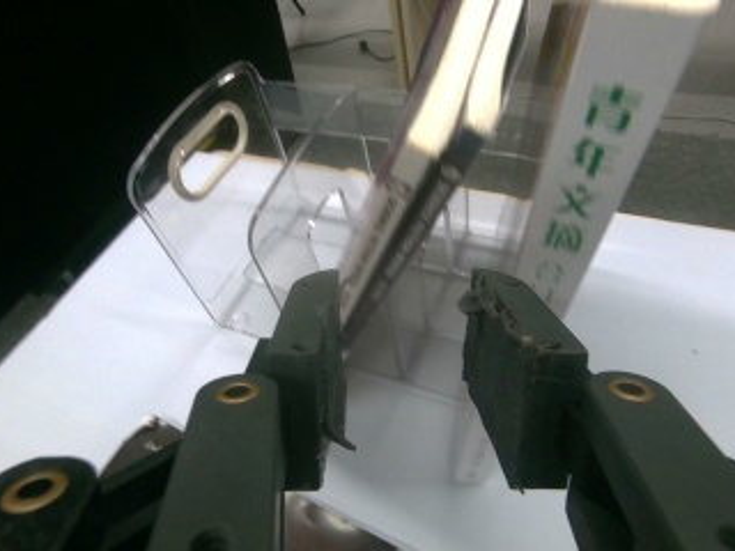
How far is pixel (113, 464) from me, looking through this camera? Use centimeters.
32 cm
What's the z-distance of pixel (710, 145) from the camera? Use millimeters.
1353 mm
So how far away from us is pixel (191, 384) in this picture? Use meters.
0.36 m
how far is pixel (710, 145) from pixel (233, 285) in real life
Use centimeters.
145 cm
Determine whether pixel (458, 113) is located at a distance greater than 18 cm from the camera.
no
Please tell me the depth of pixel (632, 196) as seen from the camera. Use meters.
1.28 m
